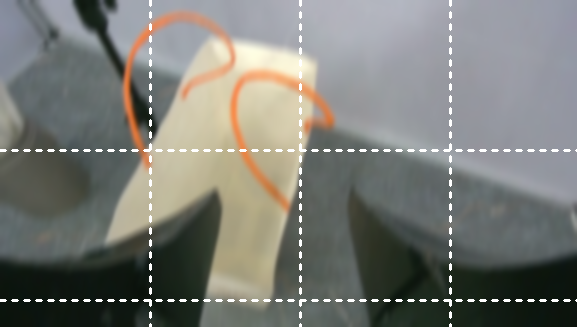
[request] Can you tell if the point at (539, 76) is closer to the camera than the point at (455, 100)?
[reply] Yes
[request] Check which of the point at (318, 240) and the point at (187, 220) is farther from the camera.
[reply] The point at (318, 240)
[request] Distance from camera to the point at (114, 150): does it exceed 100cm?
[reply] No
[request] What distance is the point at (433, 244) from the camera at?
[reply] About 8.2cm
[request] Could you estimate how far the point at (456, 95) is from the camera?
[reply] About 45.9cm
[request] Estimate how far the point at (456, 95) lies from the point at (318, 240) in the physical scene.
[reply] About 31.6cm
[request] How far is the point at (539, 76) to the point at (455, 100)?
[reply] About 10.5cm
